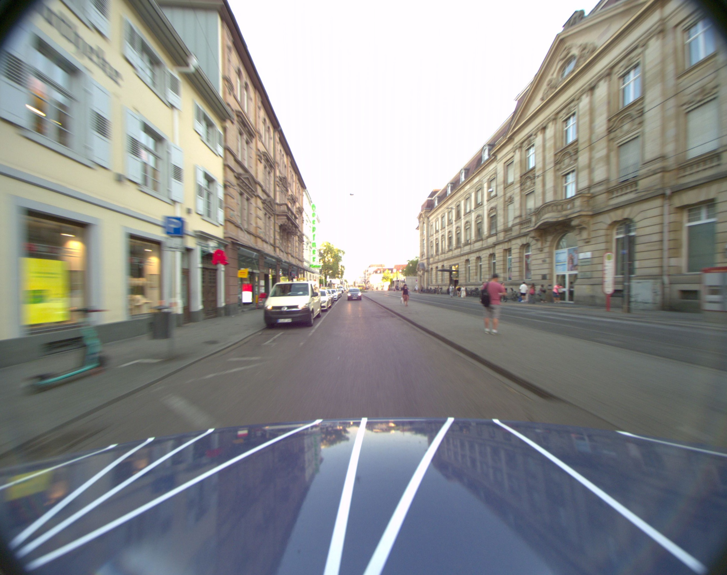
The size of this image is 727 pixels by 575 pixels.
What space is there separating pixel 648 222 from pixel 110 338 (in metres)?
24.4

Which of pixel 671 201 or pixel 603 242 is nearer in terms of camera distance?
pixel 671 201

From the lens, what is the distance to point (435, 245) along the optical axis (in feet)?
172

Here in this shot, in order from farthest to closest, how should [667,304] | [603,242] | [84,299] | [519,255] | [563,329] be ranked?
[519,255] → [603,242] → [667,304] → [563,329] → [84,299]

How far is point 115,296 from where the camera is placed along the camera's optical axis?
711 cm

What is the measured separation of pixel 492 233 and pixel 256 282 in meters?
28.4

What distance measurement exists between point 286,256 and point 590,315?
23.9 meters

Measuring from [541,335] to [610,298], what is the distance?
12.8m

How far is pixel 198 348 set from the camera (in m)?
7.30

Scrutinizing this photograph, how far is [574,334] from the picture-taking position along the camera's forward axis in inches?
321

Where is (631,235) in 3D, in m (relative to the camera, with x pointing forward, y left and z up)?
(15.59, -16.30, 3.31)

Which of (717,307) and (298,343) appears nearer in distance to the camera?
(298,343)

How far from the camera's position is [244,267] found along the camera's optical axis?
48.9 feet

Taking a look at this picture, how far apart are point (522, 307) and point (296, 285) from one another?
15.3 m

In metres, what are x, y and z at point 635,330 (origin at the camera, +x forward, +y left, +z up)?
(8.92, -9.45, -1.39)

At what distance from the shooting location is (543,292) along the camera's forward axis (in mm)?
20587

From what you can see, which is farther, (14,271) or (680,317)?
(680,317)

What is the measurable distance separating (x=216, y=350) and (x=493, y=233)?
3309 cm

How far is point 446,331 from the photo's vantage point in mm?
8496

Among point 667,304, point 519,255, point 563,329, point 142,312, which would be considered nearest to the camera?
point 142,312

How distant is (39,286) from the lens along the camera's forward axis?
18.6ft

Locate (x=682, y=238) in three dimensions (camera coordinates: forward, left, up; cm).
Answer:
(1332, -1659, 272)

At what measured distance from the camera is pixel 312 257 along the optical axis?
4354 cm
